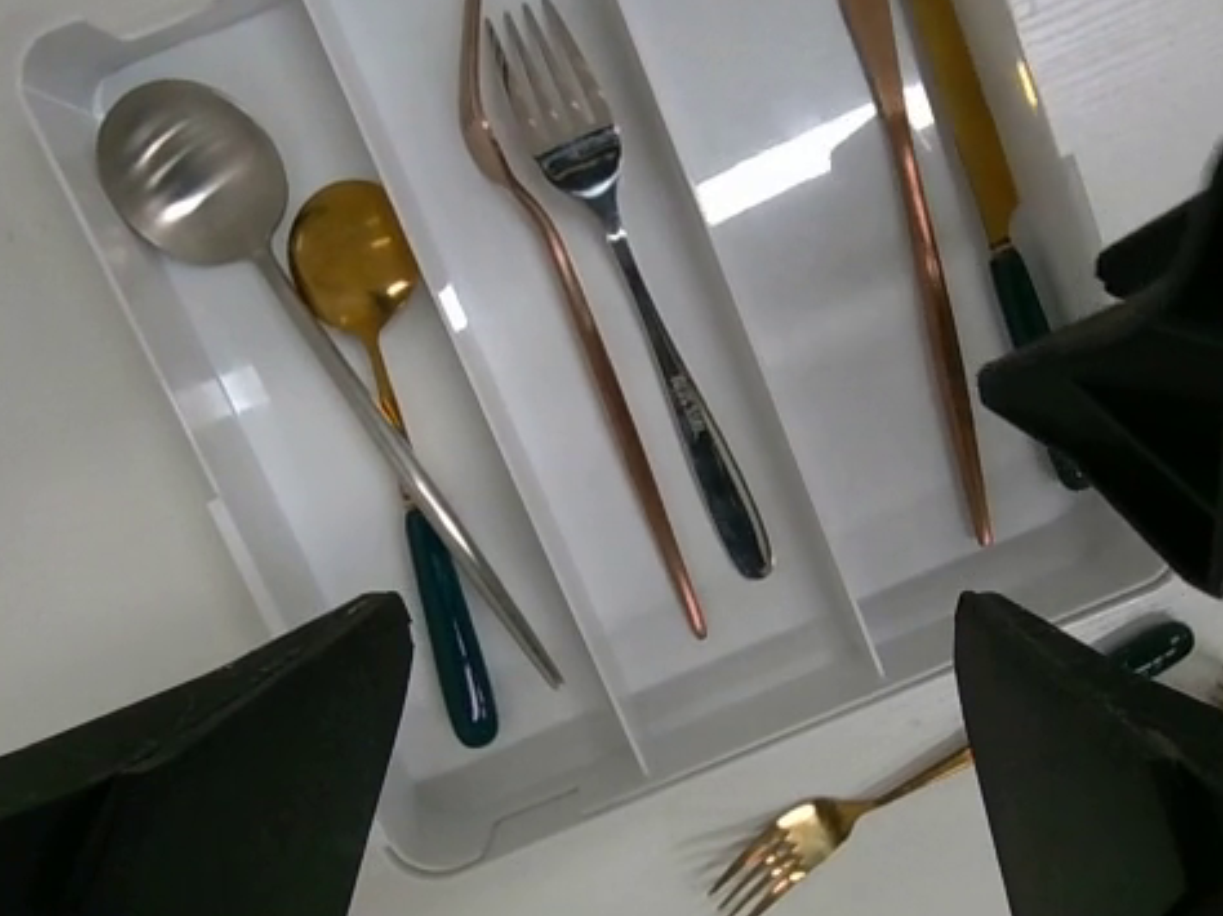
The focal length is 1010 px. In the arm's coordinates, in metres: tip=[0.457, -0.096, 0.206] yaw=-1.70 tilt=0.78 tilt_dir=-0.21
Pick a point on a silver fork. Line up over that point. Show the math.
Silver fork: pixel (571, 135)
Where the gripper would land: (656, 492)
Error right in the picture ≈ -0.024 m
Error up in the picture ≈ 0.108 m
Picture right, in the arm's axes = (cos(yaw), sin(yaw)) = (cos(-1.70), sin(-1.70)) = (-0.129, -0.992)
Picture up, in the arm's axes = (-sin(yaw), cos(yaw)) = (0.992, -0.129)
Move = error right · picture right + error up · picture up = -0.024 · (-0.129, -0.992) + 0.108 · (0.992, -0.129) = (0.110, 0.010) m
New position = tip + move = (0.457, -0.096) + (0.110, 0.010) = (0.567, -0.086) m
Length of the move = √(0.110² + 0.010²) = 0.110 m
Lined up before moving (within 0.02 m)? 0.110 ≥ 0.02, so no
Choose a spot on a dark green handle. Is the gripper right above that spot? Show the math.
Dark green handle: pixel (457, 656)
Where the gripper would land: (656, 492)
Error right in the picture ≈ -0.065 m
Error up in the picture ≈ -0.052 m
Picture right, in the arm's axes = (cos(yaw), sin(yaw)) = (cos(-1.70), sin(-1.70)) = (-0.129, -0.992)
Picture up, in the arm's axes = (-sin(yaw), cos(yaw)) = (0.992, -0.129)
Move = error right · picture right + error up · picture up = -0.065 · (-0.129, -0.992) + (-0.052) · (0.992, -0.129) = (-0.043, 0.071) m
New position = tip + move = (0.457, -0.096) + (-0.043, 0.071) = (0.414, -0.025) m
Length of the move = √((-0.043)² + 0.071²) = 0.083 m
Lined up (within 0.02 m)? 0.083 ≥ 0.02, so no
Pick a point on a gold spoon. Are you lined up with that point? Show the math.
Gold spoon: pixel (354, 269)
Where the gripper would land: (656, 492)
Error right in the picture ≈ -0.090 m
Error up in the picture ≈ 0.070 m
Picture right, in the arm's axes = (cos(yaw), sin(yaw)) = (cos(-1.70), sin(-1.70)) = (-0.129, -0.992)
Picture up, in the arm's axes = (-sin(yaw), cos(yaw)) = (0.992, -0.129)
Move = error right · picture right + error up · picture up = -0.090 · (-0.129, -0.992) + 0.070 · (0.992, -0.129) = (0.081, 0.080) m
New position = tip + move = (0.457, -0.096) + (0.081, 0.080) = (0.538, -0.016) m
Length of the move = √(0.081² + 0.080²) = 0.114 m
Lined up (within 0.02 m)? 0.114 ≥ 0.02, so no
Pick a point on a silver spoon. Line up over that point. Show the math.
Silver spoon: pixel (194, 174)
Where the gripper would land: (656, 492)
Error right in the picture ≈ -0.130 m
Error up in the picture ≈ 0.095 m
Picture right, in the arm's axes = (cos(yaw), sin(yaw)) = (cos(-1.70), sin(-1.70)) = (-0.129, -0.992)
Picture up, in the arm's axes = (-sin(yaw), cos(yaw)) = (0.992, -0.129)
Move = error right · picture right + error up · picture up = -0.130 · (-0.129, -0.992) + 0.095 · (0.992, -0.129) = (0.111, 0.117) m
New position = tip + move = (0.457, -0.096) + (0.111, 0.117) = (0.568, 0.021) m
Length of the move = √(0.111² + 0.117²) = 0.161 m
Lined up before moving (within 0.02 m)? 0.161 ≥ 0.02, so no
